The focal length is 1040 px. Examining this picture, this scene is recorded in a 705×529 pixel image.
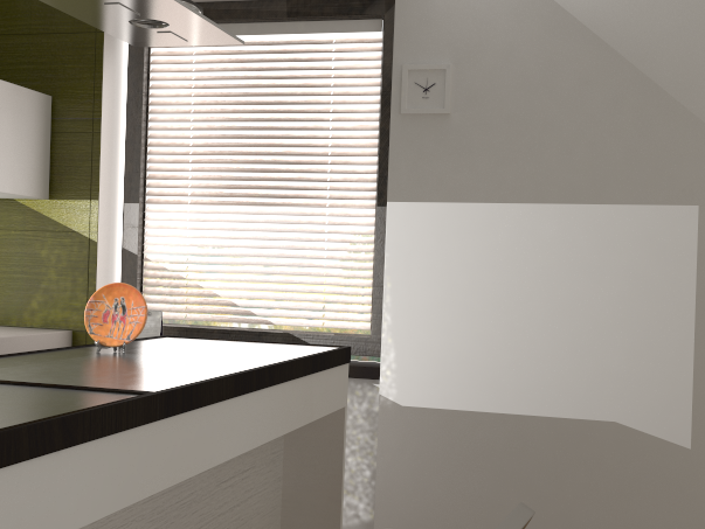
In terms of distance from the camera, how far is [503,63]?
378 centimetres

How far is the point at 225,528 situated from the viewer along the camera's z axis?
9.51 feet

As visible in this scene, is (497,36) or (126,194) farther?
(126,194)

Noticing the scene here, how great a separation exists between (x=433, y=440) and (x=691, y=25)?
1719 mm

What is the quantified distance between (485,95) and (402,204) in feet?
1.63

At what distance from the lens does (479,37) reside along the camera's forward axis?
380 centimetres

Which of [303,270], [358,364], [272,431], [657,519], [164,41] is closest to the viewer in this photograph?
[272,431]

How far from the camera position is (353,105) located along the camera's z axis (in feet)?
50.1

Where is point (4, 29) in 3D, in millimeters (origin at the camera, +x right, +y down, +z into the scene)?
(-1483, -999, 4413)

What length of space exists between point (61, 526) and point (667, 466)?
255 centimetres

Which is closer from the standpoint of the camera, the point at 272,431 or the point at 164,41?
the point at 272,431

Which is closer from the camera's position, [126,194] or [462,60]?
[462,60]

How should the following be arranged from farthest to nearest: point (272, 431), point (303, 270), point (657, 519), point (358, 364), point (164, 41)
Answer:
point (303, 270) > point (358, 364) > point (657, 519) > point (164, 41) > point (272, 431)

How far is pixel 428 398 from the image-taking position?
3.83 meters

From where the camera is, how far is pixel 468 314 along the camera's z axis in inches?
149

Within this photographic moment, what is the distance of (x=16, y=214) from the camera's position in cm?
439

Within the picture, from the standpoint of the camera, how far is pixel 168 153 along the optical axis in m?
4.43

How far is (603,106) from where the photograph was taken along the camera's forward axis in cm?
369

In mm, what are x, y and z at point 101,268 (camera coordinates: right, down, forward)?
(-1056, 15, 4330)

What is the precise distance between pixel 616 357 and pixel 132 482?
88.2 inches

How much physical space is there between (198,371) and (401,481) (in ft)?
5.37

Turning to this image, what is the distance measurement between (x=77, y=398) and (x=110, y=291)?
1041 millimetres

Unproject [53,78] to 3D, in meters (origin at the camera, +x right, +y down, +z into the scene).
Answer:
(-1.26, -0.78, 4.35)
